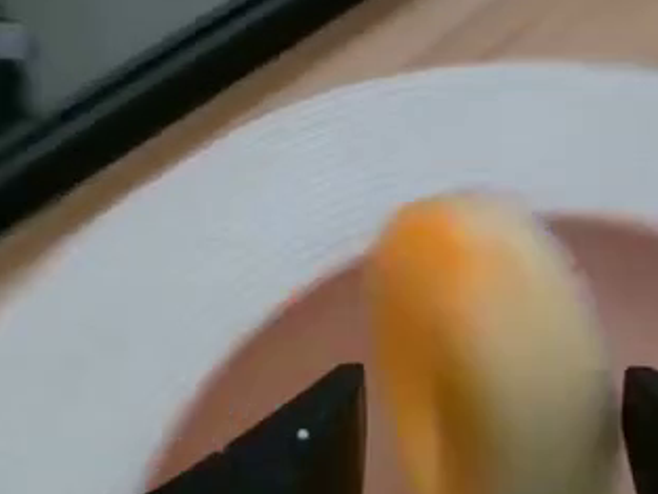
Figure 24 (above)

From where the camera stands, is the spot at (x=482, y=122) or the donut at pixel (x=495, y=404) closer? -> That's the donut at pixel (x=495, y=404).
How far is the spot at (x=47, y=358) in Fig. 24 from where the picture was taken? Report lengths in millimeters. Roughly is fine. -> I'd say 220 millimeters.
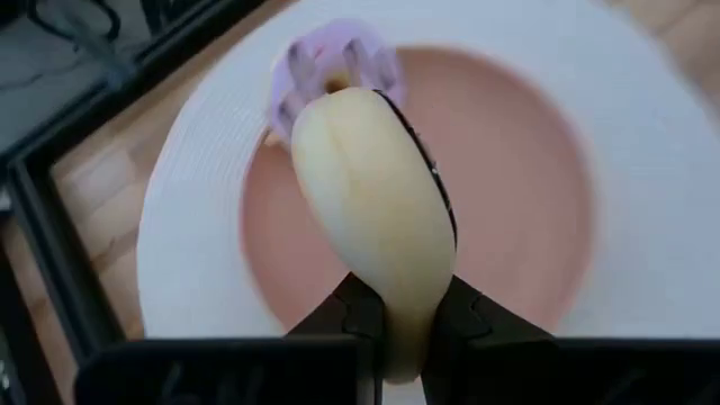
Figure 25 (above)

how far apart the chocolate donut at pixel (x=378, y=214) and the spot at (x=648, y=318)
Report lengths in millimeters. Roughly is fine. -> Roughly 194 millimeters in a straight line.
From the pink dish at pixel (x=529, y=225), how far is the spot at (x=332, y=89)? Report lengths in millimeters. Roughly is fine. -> About 137 millimeters apart.
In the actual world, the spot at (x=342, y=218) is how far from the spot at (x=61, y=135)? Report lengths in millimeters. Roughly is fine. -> I'd say 315 millimeters.
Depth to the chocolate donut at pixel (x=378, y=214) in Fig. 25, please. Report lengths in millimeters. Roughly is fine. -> Somewhere near 75 millimeters.
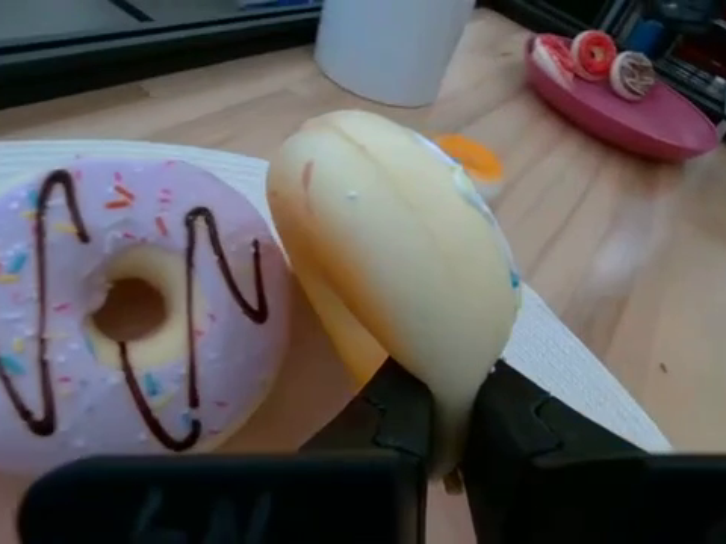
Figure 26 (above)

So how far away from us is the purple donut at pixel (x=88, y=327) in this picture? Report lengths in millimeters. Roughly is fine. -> 109 millimeters, roughly.
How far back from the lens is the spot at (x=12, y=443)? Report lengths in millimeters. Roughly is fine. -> I'd estimate 97 millimeters.
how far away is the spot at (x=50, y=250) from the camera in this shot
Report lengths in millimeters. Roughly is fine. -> Close to 106 millimeters.
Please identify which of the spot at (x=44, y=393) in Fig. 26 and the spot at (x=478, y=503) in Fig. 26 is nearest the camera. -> The nearer one is the spot at (x=478, y=503) in Fig. 26.
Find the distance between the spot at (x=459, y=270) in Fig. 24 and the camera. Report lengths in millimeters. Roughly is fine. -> Around 106 millimeters.
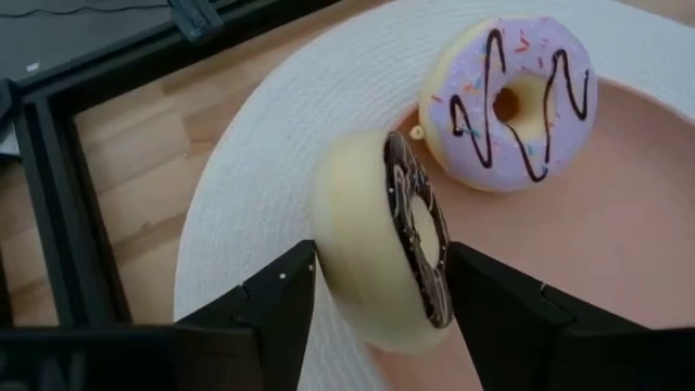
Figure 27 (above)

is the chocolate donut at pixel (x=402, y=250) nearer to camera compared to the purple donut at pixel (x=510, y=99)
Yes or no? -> Yes.
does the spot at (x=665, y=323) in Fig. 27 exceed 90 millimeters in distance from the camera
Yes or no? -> Yes.
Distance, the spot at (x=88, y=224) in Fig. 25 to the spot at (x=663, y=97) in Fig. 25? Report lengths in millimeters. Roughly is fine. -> Around 399 millimeters, point to point.
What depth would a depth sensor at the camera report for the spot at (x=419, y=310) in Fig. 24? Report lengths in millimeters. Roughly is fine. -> I'd estimate 112 millimeters.
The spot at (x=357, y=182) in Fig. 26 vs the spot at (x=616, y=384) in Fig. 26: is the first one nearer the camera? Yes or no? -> Yes.
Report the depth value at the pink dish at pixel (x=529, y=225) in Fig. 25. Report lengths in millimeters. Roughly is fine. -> I'd say 206 millimeters.
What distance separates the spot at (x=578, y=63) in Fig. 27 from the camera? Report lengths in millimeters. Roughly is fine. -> Its depth is about 159 millimeters.
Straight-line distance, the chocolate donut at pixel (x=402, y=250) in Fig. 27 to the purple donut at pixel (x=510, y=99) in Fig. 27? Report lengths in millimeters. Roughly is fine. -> About 112 millimeters, straight-line.
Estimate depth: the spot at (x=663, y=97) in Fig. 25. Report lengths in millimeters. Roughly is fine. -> 220 millimeters or so.
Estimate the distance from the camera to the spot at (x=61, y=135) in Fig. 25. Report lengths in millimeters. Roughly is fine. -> The spot at (x=61, y=135) in Fig. 25 sits about 282 millimeters away.
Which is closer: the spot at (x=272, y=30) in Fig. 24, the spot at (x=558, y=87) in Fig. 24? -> Should be the spot at (x=558, y=87) in Fig. 24.
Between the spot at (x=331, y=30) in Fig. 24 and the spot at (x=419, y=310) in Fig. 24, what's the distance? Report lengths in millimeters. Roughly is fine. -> That's roughly 209 millimeters.
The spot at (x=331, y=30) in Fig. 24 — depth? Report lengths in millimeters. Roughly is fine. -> Close to 295 millimeters.
